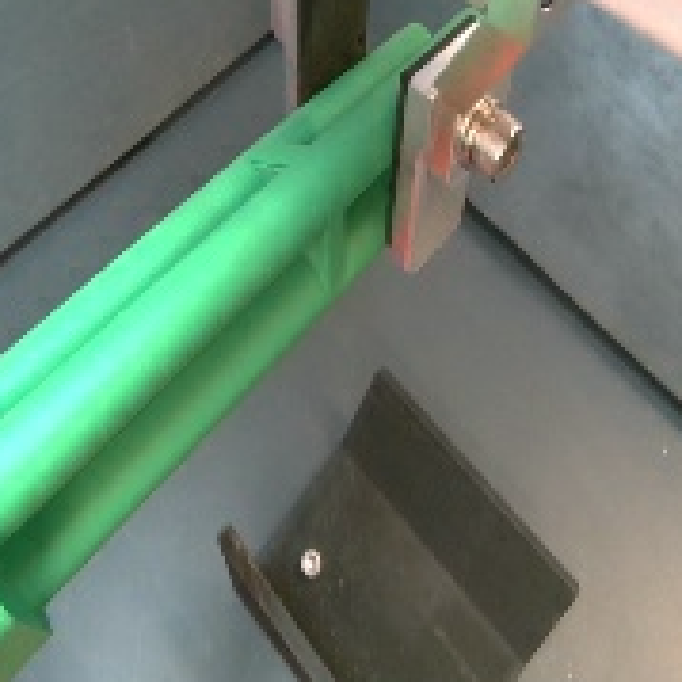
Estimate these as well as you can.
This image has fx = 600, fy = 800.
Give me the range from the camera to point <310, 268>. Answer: 134 millimeters
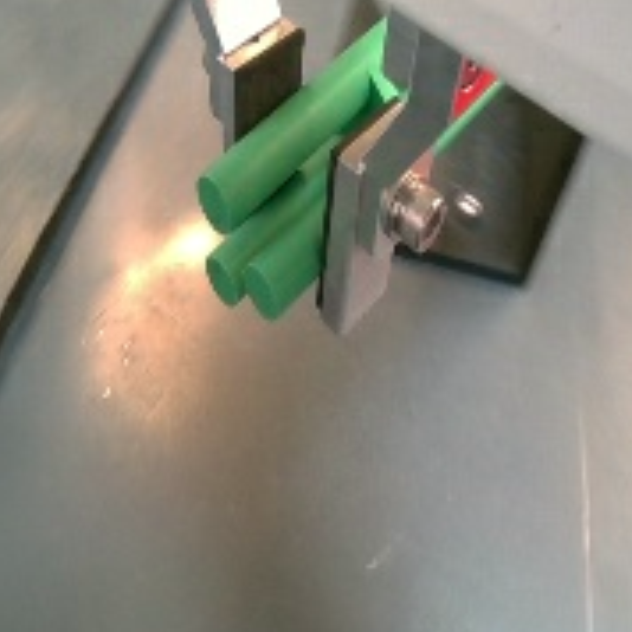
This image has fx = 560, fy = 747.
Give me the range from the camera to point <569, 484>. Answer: 224 millimeters
